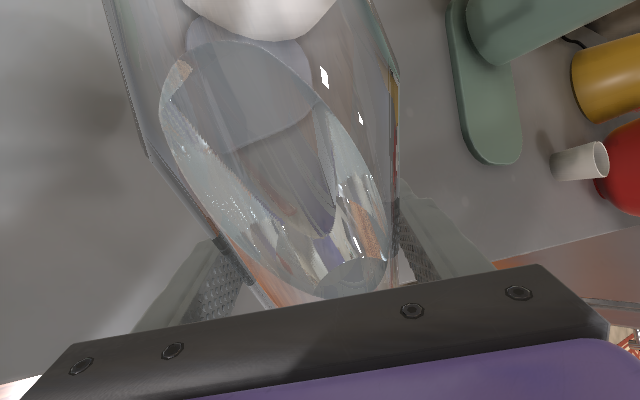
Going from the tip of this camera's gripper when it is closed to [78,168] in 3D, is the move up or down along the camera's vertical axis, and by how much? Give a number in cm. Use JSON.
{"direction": "up", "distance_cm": 2.7}

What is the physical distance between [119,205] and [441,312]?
22.4 centimetres

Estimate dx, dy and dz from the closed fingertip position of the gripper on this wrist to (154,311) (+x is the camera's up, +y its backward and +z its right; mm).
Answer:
(-28, 82, -51)

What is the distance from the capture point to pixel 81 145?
215mm

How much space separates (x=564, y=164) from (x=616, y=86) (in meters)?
0.200

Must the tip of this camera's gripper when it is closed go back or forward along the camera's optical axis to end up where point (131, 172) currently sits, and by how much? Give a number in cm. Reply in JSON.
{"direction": "forward", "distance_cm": 4.2}

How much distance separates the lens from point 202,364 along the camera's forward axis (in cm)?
6.4

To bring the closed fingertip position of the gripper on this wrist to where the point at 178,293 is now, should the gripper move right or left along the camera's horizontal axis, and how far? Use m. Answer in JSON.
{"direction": "left", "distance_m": 0.046}

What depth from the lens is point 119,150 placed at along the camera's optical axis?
225mm

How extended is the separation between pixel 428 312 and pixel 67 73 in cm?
26.2

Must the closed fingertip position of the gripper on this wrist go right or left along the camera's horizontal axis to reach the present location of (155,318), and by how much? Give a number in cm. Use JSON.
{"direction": "left", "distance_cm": 4.8}

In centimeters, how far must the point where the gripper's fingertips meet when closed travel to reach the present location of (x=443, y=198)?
25.4

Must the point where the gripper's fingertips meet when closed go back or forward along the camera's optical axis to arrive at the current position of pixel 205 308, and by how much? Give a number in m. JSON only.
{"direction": "back", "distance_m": 0.073}

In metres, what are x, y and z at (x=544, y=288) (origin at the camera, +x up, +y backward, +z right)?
(-0.017, -0.064, 0.044)

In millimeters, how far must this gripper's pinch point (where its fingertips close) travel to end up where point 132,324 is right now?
146

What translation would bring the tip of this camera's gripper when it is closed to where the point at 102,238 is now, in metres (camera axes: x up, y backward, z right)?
(-0.018, -0.028, -0.140)

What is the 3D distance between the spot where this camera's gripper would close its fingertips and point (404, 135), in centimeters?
22.4

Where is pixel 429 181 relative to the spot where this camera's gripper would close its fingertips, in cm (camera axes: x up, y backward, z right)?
(2.9, -19.7, 12.8)

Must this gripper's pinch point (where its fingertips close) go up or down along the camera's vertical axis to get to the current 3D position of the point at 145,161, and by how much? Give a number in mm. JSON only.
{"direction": "up", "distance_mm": 34}

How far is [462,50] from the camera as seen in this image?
1.412 ft
